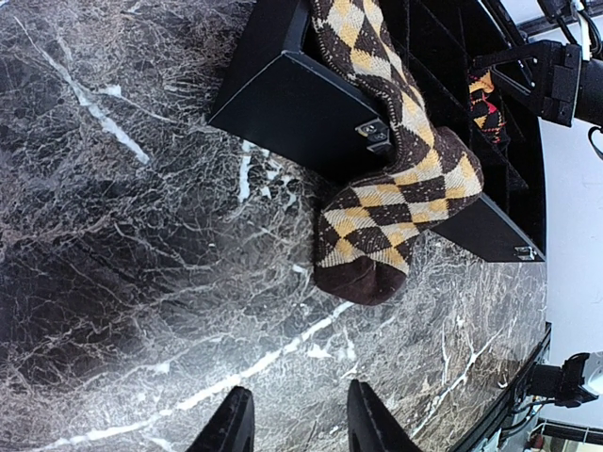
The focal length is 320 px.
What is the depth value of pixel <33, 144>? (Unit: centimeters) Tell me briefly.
The estimated depth of pixel <33, 144> from the camera is 11 cm.
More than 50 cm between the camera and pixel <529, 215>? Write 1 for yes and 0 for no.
0
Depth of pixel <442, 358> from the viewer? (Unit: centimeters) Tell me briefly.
The range from the camera to pixel <442, 358> is 28 cm.
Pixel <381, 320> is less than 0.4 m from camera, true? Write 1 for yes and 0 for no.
1
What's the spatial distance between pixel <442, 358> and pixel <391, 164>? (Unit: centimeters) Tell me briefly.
A string stretched from pixel <442, 358> to pixel <391, 164> would measure 24 cm.
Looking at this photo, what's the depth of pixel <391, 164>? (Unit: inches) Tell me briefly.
Pixel <391, 164> has a depth from the camera of 5 in.
